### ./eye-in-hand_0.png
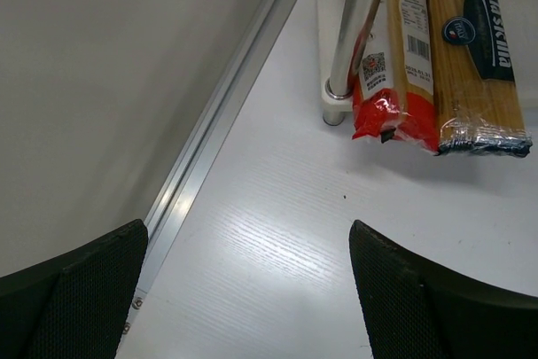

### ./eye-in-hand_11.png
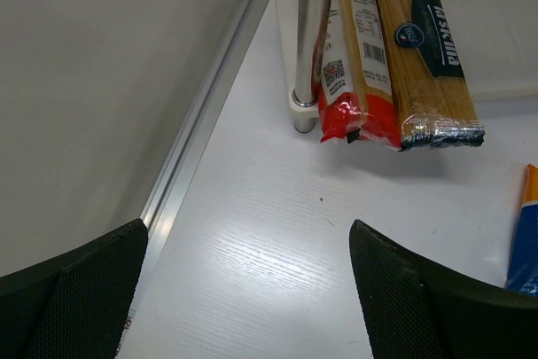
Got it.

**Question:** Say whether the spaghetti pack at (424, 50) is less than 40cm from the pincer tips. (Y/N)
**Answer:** Y

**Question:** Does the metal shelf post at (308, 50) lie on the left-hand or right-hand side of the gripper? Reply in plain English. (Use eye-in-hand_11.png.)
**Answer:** Easy: right.

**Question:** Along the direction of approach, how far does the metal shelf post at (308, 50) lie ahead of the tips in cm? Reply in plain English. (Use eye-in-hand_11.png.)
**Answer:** That'd be 19.5cm.

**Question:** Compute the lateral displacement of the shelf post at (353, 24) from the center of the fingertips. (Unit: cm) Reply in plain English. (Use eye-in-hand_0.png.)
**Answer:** Something like 7.4cm to the right.

